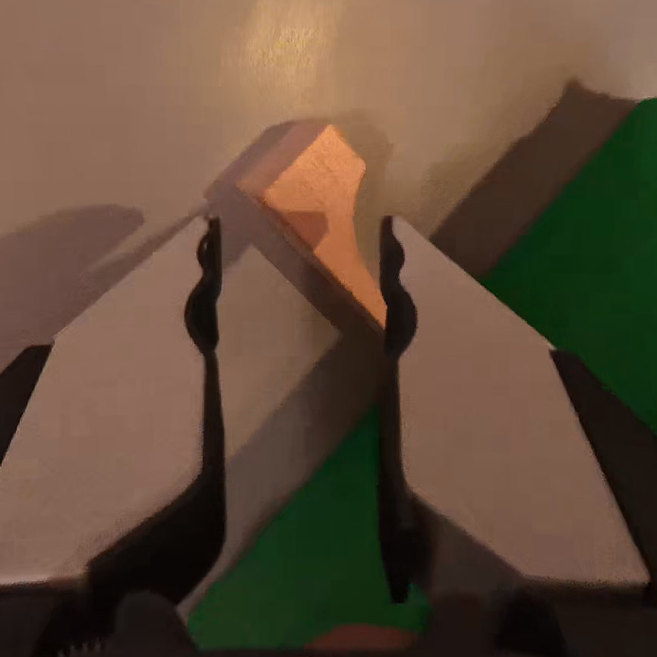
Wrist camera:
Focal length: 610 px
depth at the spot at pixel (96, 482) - 7.3 cm
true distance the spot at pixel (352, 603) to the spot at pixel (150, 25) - 17.4 cm
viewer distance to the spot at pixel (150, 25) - 16.4 cm
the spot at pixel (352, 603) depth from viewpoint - 18.2 cm
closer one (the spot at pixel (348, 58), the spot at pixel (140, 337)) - the spot at pixel (140, 337)
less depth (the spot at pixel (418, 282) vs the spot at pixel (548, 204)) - the spot at pixel (418, 282)
